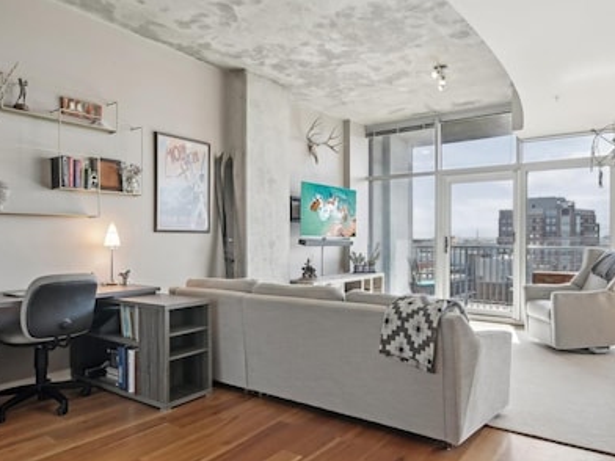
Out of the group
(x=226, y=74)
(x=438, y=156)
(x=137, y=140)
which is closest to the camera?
(x=137, y=140)

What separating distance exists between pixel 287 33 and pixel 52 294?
2.79 metres

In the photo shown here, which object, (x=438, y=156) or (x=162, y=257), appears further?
(x=438, y=156)

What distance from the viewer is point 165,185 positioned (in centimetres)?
441

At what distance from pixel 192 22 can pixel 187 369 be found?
2.81 metres

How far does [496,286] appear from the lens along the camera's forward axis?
6.23 m

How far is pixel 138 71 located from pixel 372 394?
135 inches

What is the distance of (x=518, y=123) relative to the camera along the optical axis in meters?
5.25

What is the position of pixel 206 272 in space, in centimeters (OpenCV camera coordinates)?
(-104, 44, 484)

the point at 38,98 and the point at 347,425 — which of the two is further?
the point at 38,98

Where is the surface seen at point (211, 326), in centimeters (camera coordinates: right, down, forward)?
(-69, 71, 335)

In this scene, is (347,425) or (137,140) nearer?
(347,425)

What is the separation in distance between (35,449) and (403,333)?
2020 millimetres

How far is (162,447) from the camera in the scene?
2424 millimetres

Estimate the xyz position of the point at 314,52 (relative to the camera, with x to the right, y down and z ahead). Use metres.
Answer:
(0.08, -1.72, 4.46)

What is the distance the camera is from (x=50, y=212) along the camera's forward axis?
3590 mm

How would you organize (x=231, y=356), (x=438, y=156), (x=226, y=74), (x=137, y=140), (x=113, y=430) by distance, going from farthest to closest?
(x=438, y=156), (x=226, y=74), (x=137, y=140), (x=231, y=356), (x=113, y=430)

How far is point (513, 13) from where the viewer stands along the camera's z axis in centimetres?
276

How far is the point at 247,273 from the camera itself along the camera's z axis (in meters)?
4.84

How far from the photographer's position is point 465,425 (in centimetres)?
227

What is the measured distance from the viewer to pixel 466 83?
5165 millimetres

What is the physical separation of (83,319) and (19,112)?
5.10 ft

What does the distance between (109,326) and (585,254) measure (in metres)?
4.87
